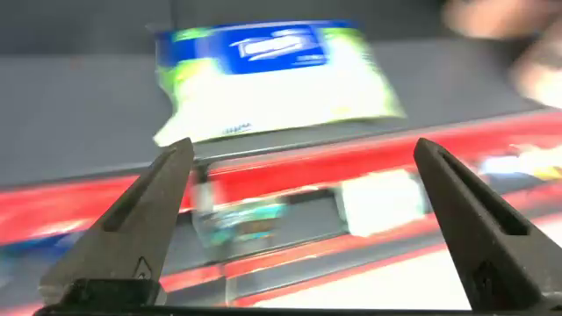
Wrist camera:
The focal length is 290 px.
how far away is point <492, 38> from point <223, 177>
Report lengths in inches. About 16.5 in.
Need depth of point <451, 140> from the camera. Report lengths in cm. About 31.1 cm.
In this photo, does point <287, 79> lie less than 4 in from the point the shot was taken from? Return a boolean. False
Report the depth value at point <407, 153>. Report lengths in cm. About 30.5 cm.
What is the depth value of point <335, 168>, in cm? About 28.4 cm.
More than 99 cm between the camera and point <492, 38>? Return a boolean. False
